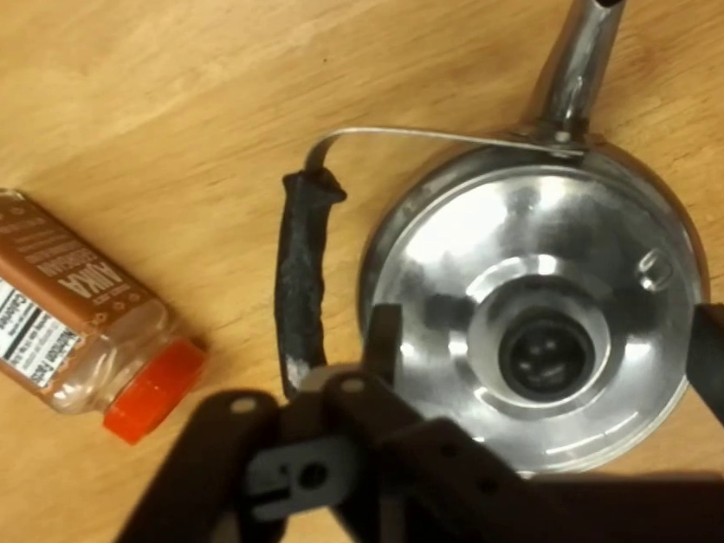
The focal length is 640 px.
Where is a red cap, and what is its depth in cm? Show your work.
Pixel: (162, 384)
Edge pixels: (137, 374), (174, 406)
Apparent span = √((174 - 137)² + (406 - 374)²) = 49 px
Actual span ≈ 1.8 cm
Distance from the camera = focal length · actual span / apparent span = 640 · 1.8 / 49 = 23.5 cm
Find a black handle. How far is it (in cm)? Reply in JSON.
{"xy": [312, 189], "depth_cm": 18.0}
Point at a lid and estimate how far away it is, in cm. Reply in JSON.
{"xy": [535, 262], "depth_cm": 15.9}
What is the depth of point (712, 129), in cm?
23.0
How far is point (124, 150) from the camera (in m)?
0.244
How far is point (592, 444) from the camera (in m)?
0.172
